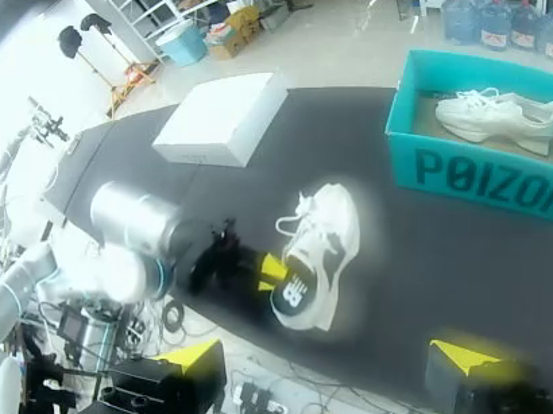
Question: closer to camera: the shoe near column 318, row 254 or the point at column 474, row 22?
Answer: The shoe near column 318, row 254.

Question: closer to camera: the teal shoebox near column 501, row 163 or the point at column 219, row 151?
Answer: The teal shoebox near column 501, row 163.

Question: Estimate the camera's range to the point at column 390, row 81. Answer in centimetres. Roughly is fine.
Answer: 177 centimetres.

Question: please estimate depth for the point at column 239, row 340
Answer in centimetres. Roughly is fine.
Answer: 127 centimetres.

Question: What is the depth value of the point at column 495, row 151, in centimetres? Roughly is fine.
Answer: 33 centimetres.

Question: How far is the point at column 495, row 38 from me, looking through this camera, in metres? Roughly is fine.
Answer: 1.43 metres.

